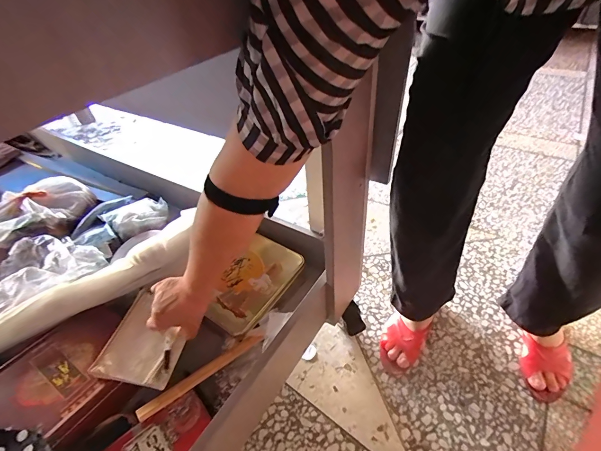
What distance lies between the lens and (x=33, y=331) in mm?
633

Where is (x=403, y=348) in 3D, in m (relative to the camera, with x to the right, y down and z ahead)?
(0.230, 0.274, 0.724)

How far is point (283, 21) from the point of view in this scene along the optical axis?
205 millimetres

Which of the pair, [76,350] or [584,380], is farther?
[584,380]

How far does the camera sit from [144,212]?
2.878 ft

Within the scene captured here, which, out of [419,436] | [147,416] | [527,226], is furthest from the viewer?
[527,226]

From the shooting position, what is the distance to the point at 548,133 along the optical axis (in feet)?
4.737

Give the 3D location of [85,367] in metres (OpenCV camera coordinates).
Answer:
(-0.370, 0.244, 0.566)

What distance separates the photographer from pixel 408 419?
0.648 meters

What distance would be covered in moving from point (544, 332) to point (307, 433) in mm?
542

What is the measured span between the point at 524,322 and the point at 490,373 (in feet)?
0.435

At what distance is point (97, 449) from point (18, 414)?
13.0cm

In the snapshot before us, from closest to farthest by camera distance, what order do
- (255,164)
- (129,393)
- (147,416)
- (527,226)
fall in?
1. (255,164)
2. (147,416)
3. (129,393)
4. (527,226)

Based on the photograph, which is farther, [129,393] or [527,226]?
[527,226]

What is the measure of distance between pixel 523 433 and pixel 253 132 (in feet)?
2.422

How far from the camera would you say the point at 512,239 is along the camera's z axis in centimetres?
98.4

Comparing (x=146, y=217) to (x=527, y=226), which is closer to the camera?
(x=146, y=217)

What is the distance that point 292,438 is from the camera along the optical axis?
64.0 centimetres

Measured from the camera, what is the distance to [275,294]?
2.149ft

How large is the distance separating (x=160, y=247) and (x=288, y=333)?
0.336m

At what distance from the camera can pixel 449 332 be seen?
0.781m

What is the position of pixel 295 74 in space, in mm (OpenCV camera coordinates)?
(-4, -107, 231)

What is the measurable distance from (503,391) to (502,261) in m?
0.380
